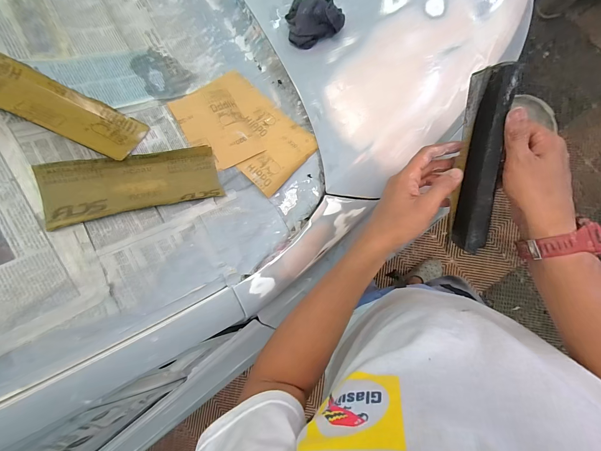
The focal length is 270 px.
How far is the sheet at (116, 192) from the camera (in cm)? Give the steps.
Edges: (41, 199), (215, 162)
Actual span ≈ 26.6 cm
Span in pixels = √((215 - 41)² + (199 - 162)²) = 178 px
Distance = focal length · actual span / span in pixels = 270 · 26.6 / 178 = 40.3 cm
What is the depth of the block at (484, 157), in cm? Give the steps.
Edges: (501, 62), (464, 251)
Actual span ≈ 25.4 cm
Span in pixels = √((501 - 464)² + (251 - 62)²) = 193 px
Distance = focal length · actual span / span in pixels = 270 · 25.4 / 193 = 35.5 cm
